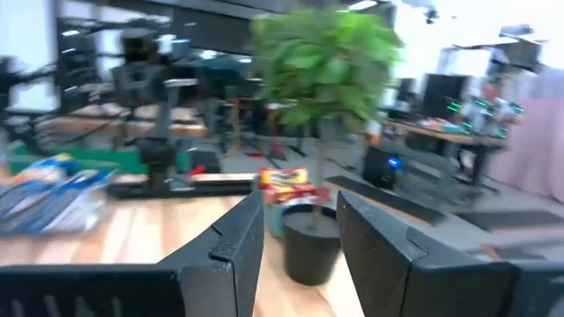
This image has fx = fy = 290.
Point (x=490, y=210) appears at a camera distance of 3.17 m.
Comparing point (x=519, y=17) with point (x=460, y=244), the nearer to the camera is point (x=460, y=244).
Point (x=379, y=183) appears at a camera distance of 3.55 m.
From the lens, point (x=220, y=232) is about 0.07 m away.
The distance between the lens and point (x=546, y=173) is 3.60 m.
Judging by eye, point (x=468, y=186) is 3.39 m from the camera.
